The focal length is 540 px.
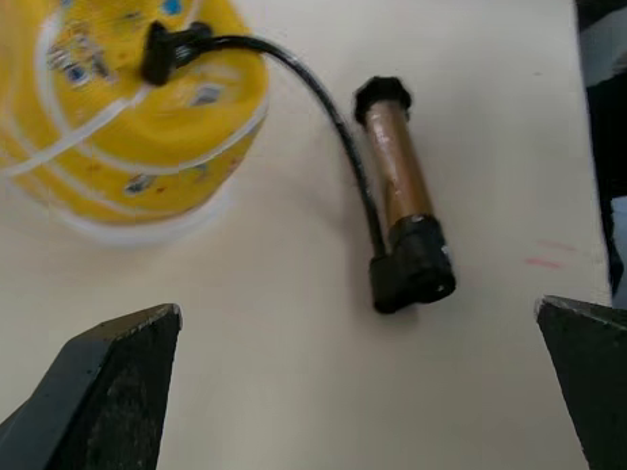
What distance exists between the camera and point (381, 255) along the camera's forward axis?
300 mm

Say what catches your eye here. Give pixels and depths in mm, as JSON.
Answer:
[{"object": "pump", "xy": [397, 176], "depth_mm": 323}]

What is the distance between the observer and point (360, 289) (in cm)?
29.3

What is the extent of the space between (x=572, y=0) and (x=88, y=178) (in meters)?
0.716

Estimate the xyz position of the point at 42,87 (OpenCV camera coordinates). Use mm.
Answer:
(-107, -58, 212)

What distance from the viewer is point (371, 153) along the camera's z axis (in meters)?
0.374

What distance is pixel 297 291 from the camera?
0.289 metres

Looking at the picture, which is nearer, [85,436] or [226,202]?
[85,436]

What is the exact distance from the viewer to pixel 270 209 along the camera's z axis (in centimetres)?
33.8

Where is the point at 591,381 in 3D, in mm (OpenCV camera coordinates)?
(44, 23, 83)

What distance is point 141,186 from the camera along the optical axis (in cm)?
24.8

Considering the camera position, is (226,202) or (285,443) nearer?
(285,443)

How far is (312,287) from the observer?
0.292m

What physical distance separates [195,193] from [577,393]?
0.219m

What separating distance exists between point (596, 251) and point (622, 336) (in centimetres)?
28.5

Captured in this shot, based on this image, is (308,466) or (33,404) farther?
(308,466)

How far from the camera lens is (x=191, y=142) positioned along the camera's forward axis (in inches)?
9.68
